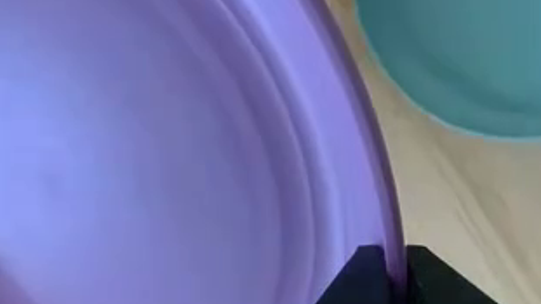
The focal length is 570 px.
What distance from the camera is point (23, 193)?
0.566 ft

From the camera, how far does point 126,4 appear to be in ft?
0.436

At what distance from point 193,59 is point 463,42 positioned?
8.34 inches

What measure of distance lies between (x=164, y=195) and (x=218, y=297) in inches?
1.18

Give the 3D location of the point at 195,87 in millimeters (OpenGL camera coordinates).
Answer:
(-16, 14, -132)

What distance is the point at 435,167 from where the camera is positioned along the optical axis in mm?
323

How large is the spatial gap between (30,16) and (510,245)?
257 mm

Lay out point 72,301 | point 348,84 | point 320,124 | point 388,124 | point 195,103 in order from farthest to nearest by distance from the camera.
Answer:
point 388,124 → point 72,301 → point 195,103 → point 320,124 → point 348,84

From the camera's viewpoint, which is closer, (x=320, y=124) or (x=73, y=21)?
(x=320, y=124)

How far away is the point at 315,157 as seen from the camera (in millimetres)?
116

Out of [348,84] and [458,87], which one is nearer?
[348,84]

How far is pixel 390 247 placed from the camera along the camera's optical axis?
95mm

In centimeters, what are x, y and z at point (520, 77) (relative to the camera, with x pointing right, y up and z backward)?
(12.9, 3.9, -27.8)

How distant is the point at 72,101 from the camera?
15.3 cm

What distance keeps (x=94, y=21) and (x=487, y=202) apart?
0.781ft

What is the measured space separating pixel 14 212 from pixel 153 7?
0.277 ft

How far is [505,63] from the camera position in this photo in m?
0.283

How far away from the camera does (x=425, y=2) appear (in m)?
0.309

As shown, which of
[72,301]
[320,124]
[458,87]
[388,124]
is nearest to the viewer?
[320,124]

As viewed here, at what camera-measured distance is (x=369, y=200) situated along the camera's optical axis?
0.329 ft

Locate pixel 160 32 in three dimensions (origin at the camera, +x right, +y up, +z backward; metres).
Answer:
(-0.024, 0.027, -0.131)

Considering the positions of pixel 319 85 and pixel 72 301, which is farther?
pixel 72 301

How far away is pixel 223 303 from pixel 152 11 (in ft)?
0.243
